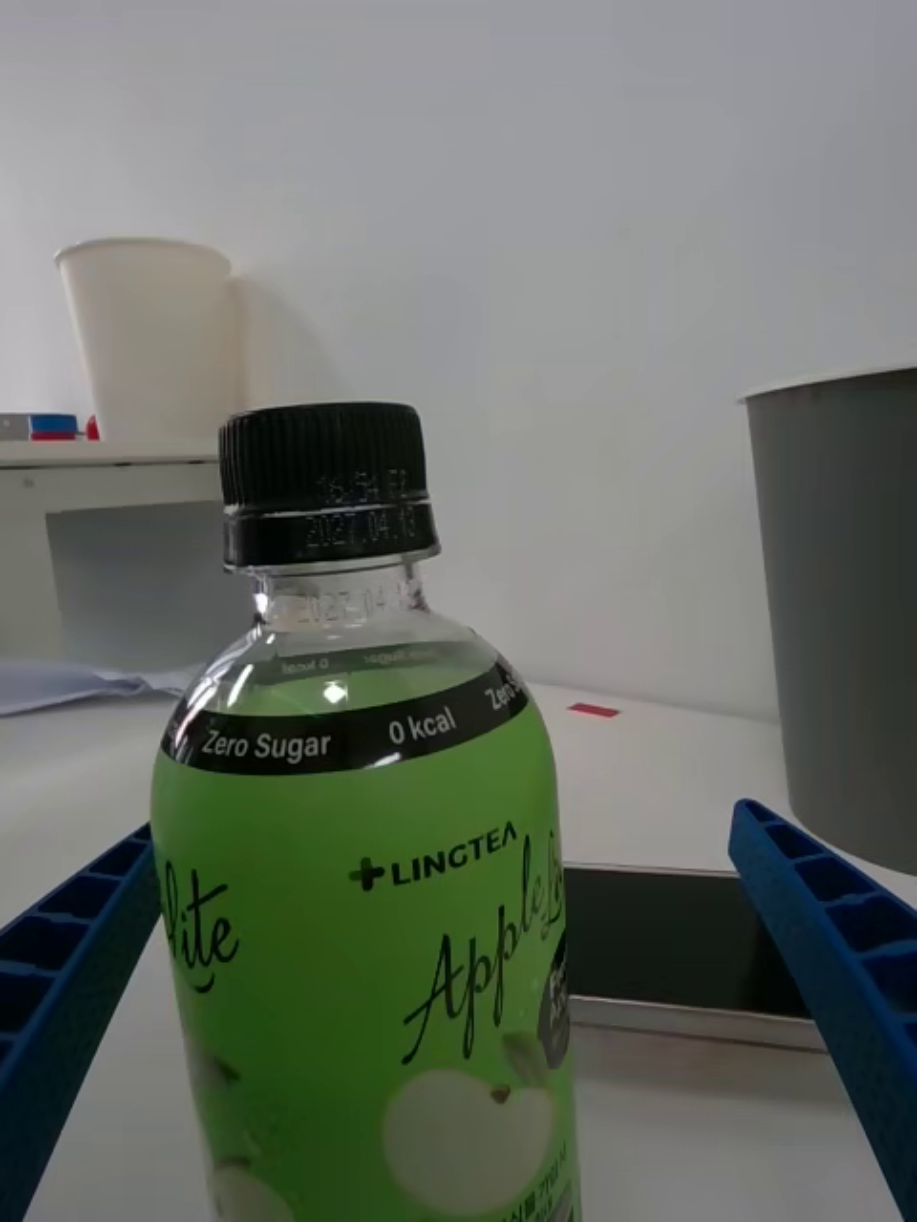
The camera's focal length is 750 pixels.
1. If a robot asked for the rightmost of the green bottle at <358, 850> and the white paper cup picked the green bottle at <358, 850>, did it make a mistake?
[A] no
[B] yes
A
2. After rotating the image 180 degrees, would the white paper cup be shown higher than the green bottle at <358, 850>?
[A] no
[B] yes
A
3. In 'from the camera, the green bottle at <358, 850> is on the ___ of the white paper cup', which option is correct, left or right?
[A] left
[B] right
B
4. If the camera's near clipping plane were pushed steadily outward, which of the white paper cup or the green bottle at <358, 850> would get clipped first?
[A] the green bottle
[B] the white paper cup
A
